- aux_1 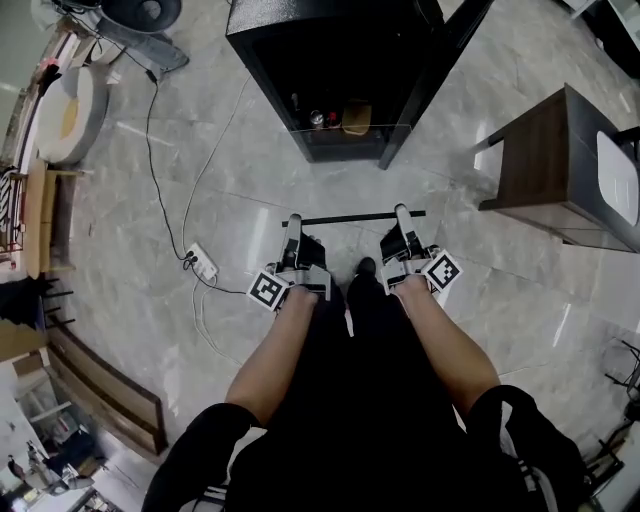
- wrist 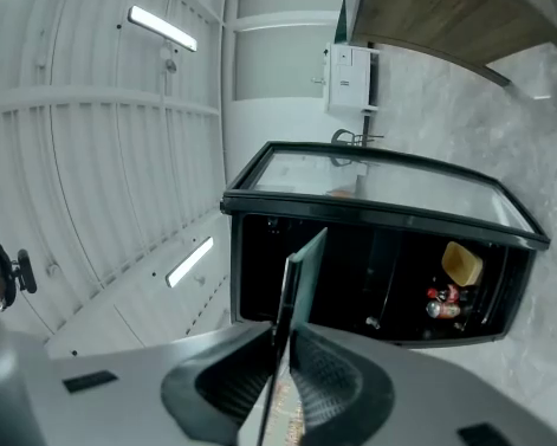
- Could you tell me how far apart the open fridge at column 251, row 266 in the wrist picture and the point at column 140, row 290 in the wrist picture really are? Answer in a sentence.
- The point at column 140, row 290 in the wrist picture lies at a distance from the open fridge at column 251, row 266 in the wrist picture of about 91.7 inches.
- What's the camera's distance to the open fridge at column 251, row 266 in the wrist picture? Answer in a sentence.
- Seen from the camera, the open fridge at column 251, row 266 in the wrist picture lies at a depth of 19.0 inches.
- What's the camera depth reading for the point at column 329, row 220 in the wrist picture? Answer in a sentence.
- The point at column 329, row 220 in the wrist picture has a depth from the camera of 14.3 inches.
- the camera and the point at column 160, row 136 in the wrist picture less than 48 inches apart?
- No.
